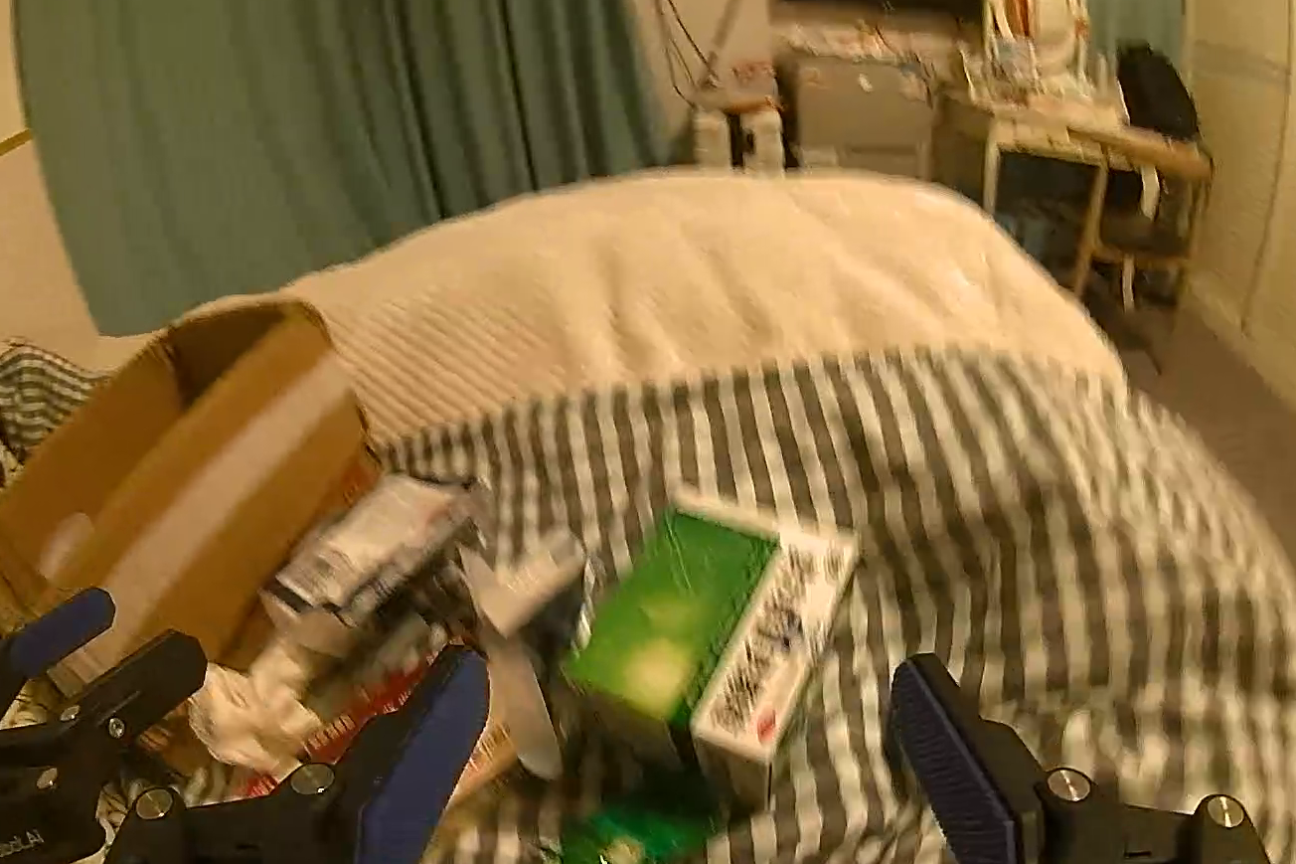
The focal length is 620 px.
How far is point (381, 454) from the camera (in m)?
0.43
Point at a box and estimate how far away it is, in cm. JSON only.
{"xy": [695, 665], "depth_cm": 20.1}
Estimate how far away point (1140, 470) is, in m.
0.26
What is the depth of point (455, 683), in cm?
9.5
